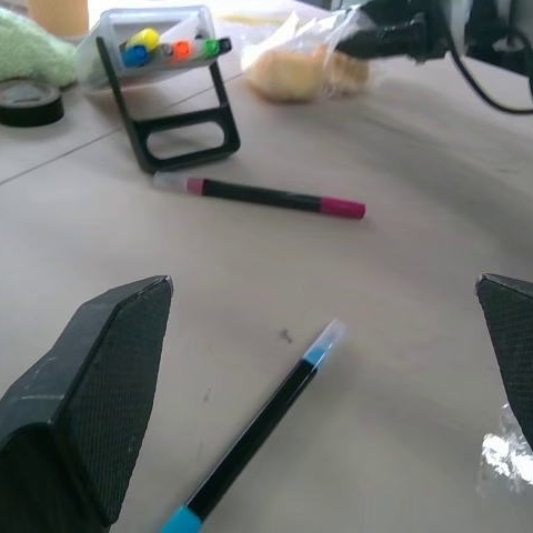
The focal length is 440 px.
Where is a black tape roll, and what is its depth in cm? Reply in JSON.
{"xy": [21, 102], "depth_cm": 31.7}
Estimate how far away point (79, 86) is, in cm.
36.3
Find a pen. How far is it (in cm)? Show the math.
Position in the image: (195, 185)
Edges: (157, 180), (365, 211)
Size in the image = √((365 − 157)² + (211 − 180)²) = 210 px
Physical size ≈ 14.2 cm
Distance from the camera = focal length × physical size ÷ size in the image = 440 × 14.2 ÷ 210 = 29.8 cm
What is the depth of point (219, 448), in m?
0.176
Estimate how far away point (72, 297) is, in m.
0.216
